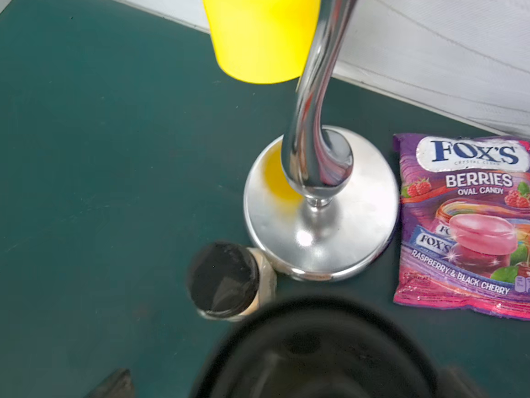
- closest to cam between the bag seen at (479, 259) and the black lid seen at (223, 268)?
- I'd say the black lid.
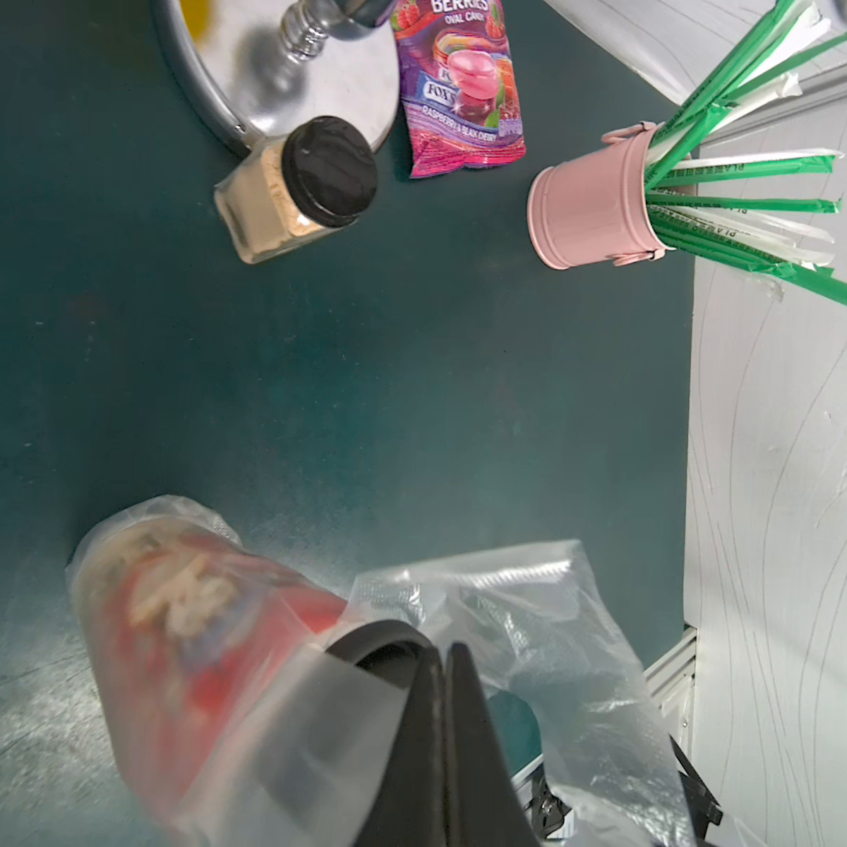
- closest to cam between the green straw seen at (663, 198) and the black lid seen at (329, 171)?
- I'd say the black lid.
